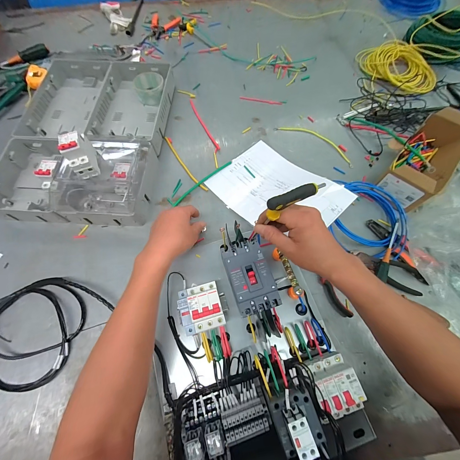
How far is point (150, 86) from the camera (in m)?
0.625
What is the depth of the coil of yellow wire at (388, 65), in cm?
70.2
